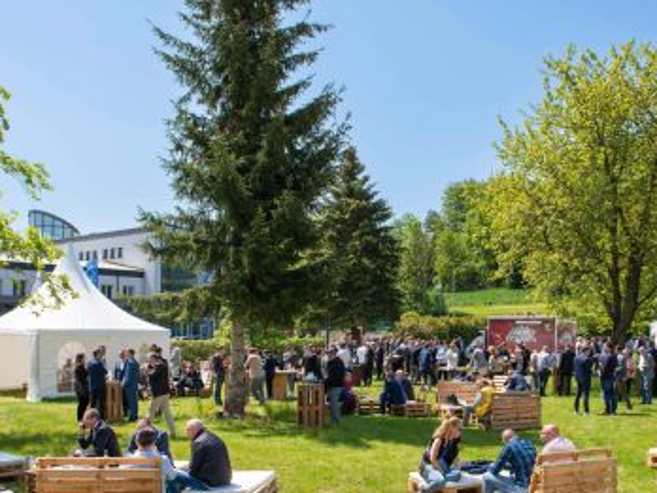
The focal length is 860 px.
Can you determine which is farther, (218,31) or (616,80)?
(616,80)

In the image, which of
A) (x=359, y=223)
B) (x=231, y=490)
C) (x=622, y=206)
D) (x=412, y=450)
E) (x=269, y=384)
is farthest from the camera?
(x=359, y=223)

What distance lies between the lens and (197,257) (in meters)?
20.3

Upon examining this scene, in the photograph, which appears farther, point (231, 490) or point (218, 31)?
point (218, 31)

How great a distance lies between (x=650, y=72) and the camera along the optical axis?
3159 cm

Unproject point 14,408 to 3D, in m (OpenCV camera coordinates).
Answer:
(-8.25, 4.27, 22.54)

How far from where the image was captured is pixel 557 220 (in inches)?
1264

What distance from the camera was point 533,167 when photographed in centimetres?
3304

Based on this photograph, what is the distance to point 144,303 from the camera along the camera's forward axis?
2194 cm

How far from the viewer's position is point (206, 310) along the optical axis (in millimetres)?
20363

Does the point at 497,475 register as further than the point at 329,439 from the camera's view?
No

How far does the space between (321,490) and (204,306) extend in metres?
9.23

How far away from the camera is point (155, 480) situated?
9.03m

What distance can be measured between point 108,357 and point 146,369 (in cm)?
211

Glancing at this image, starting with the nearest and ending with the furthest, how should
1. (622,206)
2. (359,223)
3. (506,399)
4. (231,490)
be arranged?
1. (231,490)
2. (506,399)
3. (622,206)
4. (359,223)

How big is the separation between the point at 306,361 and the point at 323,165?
188 inches

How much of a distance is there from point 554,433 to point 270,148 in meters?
11.6

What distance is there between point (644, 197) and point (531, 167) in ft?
14.4

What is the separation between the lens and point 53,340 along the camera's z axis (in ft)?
84.3

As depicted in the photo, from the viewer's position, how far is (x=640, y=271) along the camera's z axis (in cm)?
3277

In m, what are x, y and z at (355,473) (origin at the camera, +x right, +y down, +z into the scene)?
(0.42, 3.46, 12.84)

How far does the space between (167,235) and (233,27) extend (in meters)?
5.10

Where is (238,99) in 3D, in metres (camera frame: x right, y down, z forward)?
(-2.14, -3.51, 20.96)
